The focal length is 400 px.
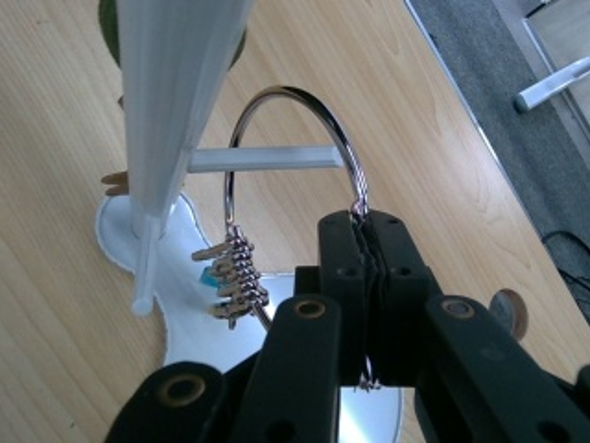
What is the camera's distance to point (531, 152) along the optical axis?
1312 millimetres

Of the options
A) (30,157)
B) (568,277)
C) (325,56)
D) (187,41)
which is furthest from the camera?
(568,277)

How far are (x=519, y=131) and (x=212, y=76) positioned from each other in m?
1.478

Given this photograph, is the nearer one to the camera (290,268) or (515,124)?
(290,268)

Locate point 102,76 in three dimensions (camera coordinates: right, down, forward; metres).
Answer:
(-0.125, -0.094, 0.269)

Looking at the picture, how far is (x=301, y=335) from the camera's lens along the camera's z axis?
2.55 inches

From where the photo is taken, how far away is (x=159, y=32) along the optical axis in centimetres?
6.4

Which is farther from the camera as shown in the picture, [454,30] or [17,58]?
[454,30]

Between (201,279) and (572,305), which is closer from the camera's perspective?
(201,279)

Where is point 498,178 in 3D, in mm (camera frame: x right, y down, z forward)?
(201, -43, 380)

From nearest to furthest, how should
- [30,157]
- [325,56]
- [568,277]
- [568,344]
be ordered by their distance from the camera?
[30,157], [325,56], [568,344], [568,277]

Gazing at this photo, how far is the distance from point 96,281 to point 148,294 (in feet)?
0.373

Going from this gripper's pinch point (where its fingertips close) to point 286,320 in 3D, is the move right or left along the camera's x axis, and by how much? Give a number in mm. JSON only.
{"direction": "left", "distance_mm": 18}

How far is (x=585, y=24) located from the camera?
154.0cm

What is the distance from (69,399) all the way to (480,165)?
0.369 metres

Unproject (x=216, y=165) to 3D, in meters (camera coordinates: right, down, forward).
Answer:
(-0.026, -0.019, 0.134)

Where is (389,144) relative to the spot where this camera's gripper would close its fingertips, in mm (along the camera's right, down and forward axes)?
(65, -72, 228)

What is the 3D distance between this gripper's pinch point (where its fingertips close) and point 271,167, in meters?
0.039

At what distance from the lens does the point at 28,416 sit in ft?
0.731

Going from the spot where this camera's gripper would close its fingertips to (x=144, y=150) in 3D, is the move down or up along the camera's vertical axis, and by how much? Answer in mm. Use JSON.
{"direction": "up", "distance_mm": 25}

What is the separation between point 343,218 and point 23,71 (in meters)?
0.242

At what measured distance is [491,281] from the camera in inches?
13.83

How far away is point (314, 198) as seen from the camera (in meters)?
0.305

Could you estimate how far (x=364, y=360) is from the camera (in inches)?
3.16

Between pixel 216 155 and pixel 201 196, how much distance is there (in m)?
0.147

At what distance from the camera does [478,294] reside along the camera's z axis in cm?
34.4

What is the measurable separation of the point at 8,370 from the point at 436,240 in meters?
0.304
